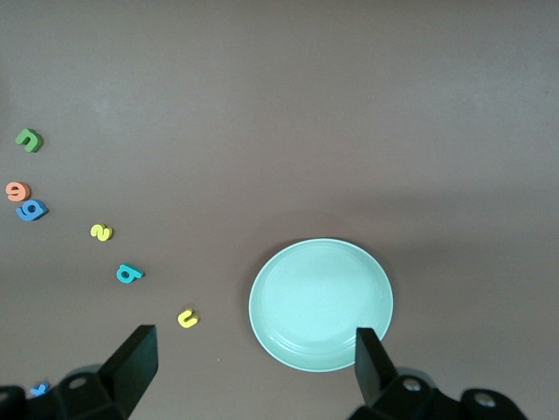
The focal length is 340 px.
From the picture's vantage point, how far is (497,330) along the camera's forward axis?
49.8 centimetres

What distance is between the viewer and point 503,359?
508 millimetres

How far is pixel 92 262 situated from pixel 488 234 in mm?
557

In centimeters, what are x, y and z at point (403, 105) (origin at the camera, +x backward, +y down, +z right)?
(-43.4, -13.6, 15.7)

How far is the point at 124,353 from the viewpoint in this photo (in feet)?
0.405

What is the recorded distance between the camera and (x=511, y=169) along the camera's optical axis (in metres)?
0.451

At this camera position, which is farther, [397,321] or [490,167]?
[397,321]

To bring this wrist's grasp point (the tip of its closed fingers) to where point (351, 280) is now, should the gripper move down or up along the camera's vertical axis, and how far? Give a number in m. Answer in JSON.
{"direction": "down", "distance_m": 0.037}

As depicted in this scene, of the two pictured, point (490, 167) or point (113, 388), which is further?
point (490, 167)

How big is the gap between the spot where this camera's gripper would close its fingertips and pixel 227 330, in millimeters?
356

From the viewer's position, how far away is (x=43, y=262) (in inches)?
18.54

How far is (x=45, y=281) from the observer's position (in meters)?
0.477

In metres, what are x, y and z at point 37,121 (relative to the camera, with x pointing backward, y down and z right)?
(-0.433, -0.117, -0.315)

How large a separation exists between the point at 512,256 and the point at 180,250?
0.469 metres

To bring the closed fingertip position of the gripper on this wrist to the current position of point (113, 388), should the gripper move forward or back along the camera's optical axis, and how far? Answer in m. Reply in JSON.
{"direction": "back", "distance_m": 0.051}

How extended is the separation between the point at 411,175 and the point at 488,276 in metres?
0.189

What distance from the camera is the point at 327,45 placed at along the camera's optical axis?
41.9cm

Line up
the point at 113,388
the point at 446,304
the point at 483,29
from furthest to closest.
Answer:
1. the point at 446,304
2. the point at 483,29
3. the point at 113,388

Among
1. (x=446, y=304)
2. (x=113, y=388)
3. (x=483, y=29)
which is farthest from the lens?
(x=446, y=304)

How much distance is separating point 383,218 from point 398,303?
129 millimetres

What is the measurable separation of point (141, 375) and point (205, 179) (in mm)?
337

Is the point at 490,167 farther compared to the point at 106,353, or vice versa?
the point at 106,353

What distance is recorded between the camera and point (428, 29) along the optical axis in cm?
41.6

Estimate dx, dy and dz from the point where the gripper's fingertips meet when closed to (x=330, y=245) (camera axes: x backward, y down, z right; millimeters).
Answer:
(-295, -14, 77)

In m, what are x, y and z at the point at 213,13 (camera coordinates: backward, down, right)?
(-0.410, -0.242, -0.083)

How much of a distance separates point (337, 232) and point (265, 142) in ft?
0.513

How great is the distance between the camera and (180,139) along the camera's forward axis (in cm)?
43.9
